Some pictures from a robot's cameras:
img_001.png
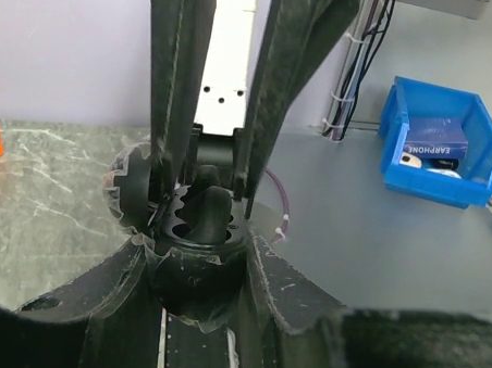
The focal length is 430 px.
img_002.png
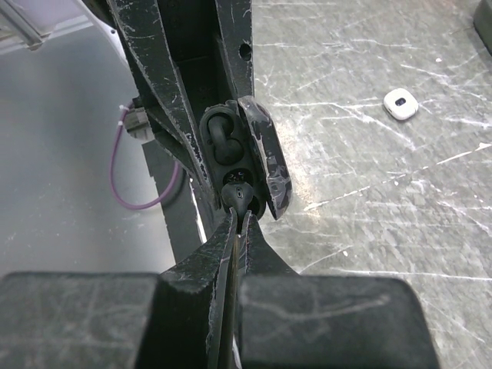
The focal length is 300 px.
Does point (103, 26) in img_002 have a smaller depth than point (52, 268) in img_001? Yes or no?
yes
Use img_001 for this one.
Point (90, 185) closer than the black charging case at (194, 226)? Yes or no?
no
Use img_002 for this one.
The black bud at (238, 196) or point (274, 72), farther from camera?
point (274, 72)
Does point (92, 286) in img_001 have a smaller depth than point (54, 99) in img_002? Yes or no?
yes
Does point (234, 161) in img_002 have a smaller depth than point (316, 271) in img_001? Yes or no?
yes
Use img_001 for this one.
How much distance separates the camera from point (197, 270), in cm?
9.6 cm
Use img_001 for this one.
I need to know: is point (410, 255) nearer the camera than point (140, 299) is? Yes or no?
no
